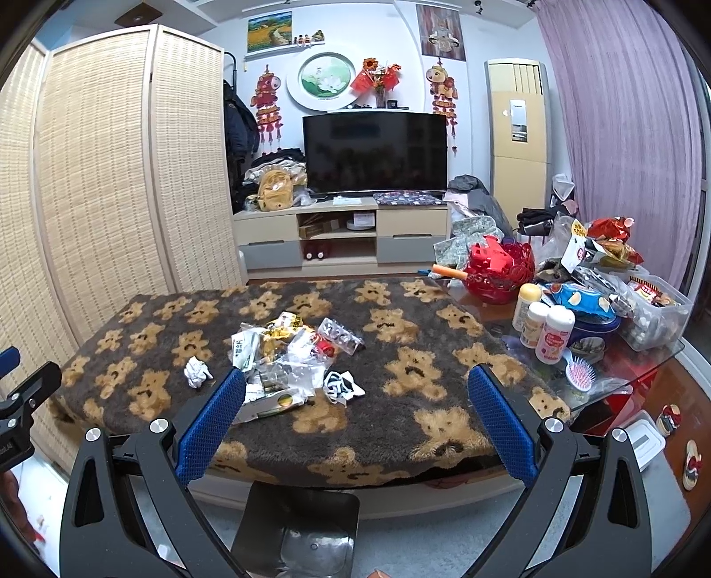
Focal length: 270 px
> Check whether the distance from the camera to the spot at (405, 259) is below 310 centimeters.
Yes
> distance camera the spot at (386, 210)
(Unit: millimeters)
Roughly 1651 millimeters.
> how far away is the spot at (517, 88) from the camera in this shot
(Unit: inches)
It's about 50.2 inches away.
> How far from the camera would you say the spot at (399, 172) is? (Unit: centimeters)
Looks like 190.1 centimeters.
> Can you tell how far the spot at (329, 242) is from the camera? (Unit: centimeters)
The camera is 184.8 centimeters from the spot at (329, 242).
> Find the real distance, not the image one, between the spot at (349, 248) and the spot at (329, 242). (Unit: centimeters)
I get 14.3 centimeters.
